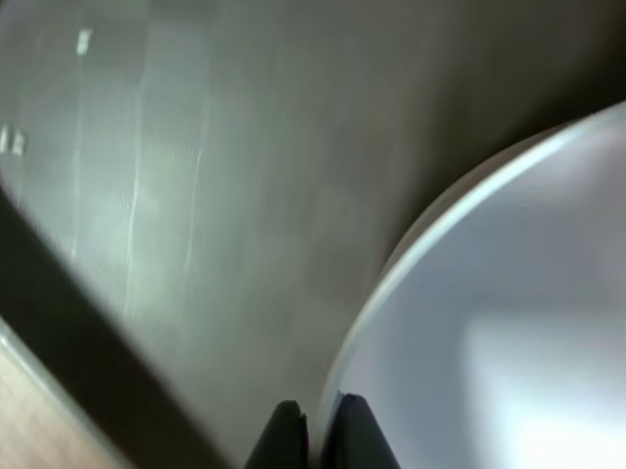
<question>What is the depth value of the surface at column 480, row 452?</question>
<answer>5.0 in</answer>
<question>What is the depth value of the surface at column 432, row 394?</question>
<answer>4.8 in</answer>
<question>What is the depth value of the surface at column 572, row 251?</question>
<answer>4.5 in</answer>
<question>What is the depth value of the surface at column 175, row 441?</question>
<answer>5.3 in</answer>
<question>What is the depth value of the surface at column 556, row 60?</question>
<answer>4.0 in</answer>
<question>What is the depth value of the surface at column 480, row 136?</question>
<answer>4.3 in</answer>
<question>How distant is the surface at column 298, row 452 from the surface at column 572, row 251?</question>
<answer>2.8 in</answer>
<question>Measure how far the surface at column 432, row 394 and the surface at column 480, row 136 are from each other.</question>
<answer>2.1 in</answer>
